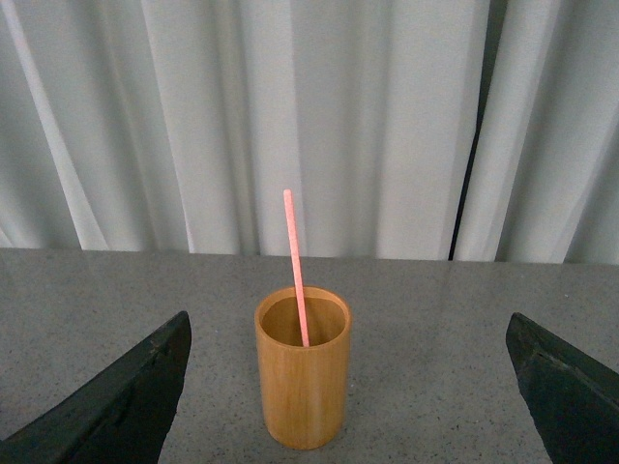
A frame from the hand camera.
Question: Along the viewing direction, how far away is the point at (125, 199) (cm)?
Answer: It's roughly 63.5 cm from the lens.

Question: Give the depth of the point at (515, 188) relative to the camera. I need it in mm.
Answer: It's 595 mm away.

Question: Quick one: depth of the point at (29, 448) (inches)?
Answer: It's about 2.3 in away.

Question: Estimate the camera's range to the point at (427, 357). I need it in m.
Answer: Estimated at 0.454 m.

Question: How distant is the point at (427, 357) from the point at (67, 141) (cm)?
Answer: About 58.8 cm, straight-line.

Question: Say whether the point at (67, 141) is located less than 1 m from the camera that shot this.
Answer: yep

